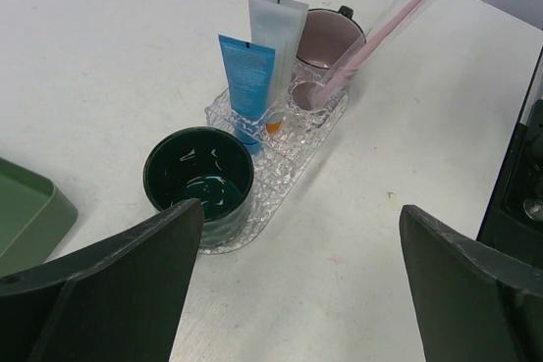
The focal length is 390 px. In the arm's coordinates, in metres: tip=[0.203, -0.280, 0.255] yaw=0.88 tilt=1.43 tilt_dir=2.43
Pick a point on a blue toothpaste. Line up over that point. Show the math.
Blue toothpaste: pixel (249, 62)
Where the gripper would land: (266, 319)
Gap right in the picture ≈ -0.034 m
Gap up in the picture ≈ 0.168 m
Picture right, in the arm's axes = (cos(yaw), sin(yaw)) = (cos(0.88), sin(0.88)) = (0.637, 0.771)
Picture up, in the arm's axes = (-sin(yaw), cos(yaw)) = (-0.771, 0.637)
Move = gap right × picture right + gap up × picture up = -0.034 × (0.637, 0.771) + 0.168 × (-0.771, 0.637) = (-0.151, 0.081) m
Target = tip + move = (0.203, -0.280) + (-0.151, 0.081) = (0.052, -0.199) m
Length of the move = √((-0.151)² + 0.081²) = 0.171 m
Lined up before moving (within 0.02 m)? 0.171 ≥ 0.02, so no
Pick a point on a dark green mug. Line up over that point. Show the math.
Dark green mug: pixel (201, 163)
Where the gripper would land: (266, 319)
Gap right in the picture ≈ -0.074 m
Gap up in the picture ≈ 0.131 m
Picture right, in the arm's axes = (cos(yaw), sin(yaw)) = (cos(0.88), sin(0.88)) = (0.637, 0.771)
Picture up, in the arm's axes = (-sin(yaw), cos(yaw)) = (-0.771, 0.637)
Move = gap right × picture right + gap up × picture up = -0.074 × (0.637, 0.771) + 0.131 × (-0.771, 0.637) = (-0.148, 0.026) m
Target = tip + move = (0.203, -0.280) + (-0.148, 0.026) = (0.055, -0.254) m
Length of the move = √((-0.148)² + 0.026²) = 0.150 m
Lined up before moving (within 0.02 m)? 0.150 ≥ 0.02, so no
